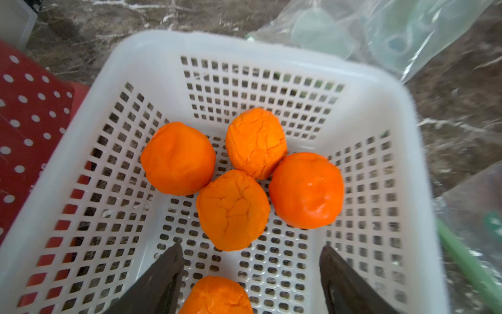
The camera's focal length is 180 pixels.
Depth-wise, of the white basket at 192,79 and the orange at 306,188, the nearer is the orange.
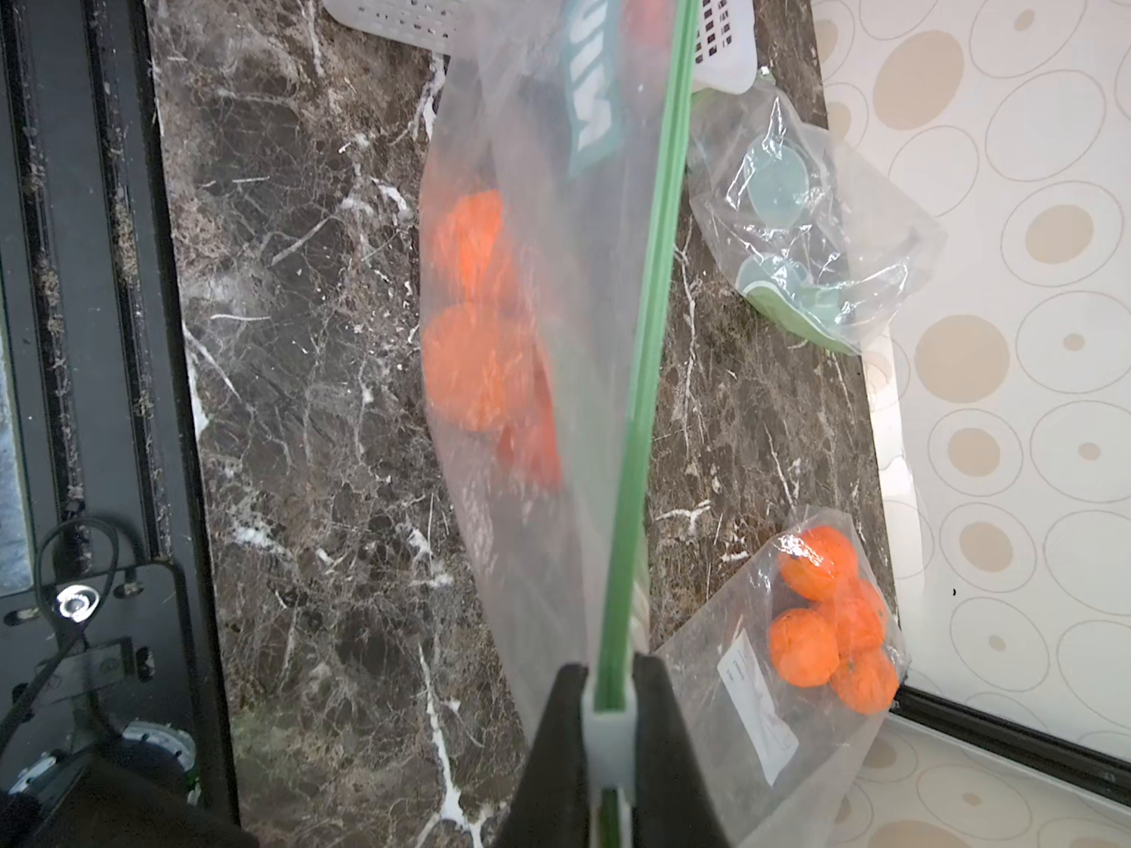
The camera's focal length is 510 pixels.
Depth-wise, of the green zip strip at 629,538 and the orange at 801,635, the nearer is the green zip strip.
